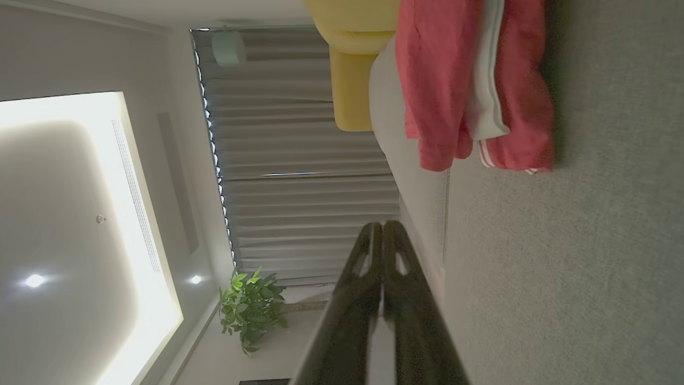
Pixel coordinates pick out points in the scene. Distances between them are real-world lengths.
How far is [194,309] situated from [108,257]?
1419mm

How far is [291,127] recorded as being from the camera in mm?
3816

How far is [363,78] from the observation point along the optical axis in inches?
108.20

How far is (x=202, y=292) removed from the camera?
4.234 metres

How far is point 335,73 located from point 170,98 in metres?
1.895

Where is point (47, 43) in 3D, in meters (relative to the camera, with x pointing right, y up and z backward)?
(-1.835, 0.926, -2.278)

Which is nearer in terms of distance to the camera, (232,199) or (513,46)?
(513,46)

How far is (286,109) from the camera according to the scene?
12.328 ft

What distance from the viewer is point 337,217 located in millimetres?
4152

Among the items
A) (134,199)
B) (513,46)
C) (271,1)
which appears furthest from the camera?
(134,199)

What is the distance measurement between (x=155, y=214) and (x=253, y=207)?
1035 millimetres

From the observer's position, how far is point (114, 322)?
2.922m

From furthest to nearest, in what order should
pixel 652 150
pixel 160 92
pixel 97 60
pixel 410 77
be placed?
pixel 160 92
pixel 97 60
pixel 410 77
pixel 652 150

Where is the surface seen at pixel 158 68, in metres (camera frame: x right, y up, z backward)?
(-1.739, 1.173, -3.453)

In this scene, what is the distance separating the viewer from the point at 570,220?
0.166 m

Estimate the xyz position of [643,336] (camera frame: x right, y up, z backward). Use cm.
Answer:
(12.4, -5.9, -12.3)

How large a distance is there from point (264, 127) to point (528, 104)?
12.572 ft

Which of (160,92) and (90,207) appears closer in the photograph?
(90,207)

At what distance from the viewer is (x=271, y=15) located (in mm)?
2907

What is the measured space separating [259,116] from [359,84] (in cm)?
144.4

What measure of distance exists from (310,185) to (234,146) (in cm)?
91.6

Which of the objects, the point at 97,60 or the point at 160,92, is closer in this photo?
the point at 97,60

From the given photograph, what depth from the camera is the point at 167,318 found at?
11.653 feet
